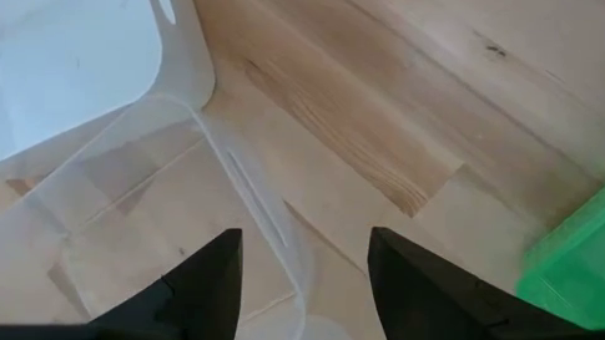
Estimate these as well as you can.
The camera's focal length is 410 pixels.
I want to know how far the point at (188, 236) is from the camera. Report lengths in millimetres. approx. 280 mm
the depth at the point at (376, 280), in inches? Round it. approx. 4 in
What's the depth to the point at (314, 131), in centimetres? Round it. approx. 26 cm
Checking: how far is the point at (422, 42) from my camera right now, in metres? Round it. approx. 0.25 m
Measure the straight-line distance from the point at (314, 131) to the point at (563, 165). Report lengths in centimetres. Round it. approx. 14 cm
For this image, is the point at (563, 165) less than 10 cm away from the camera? nope
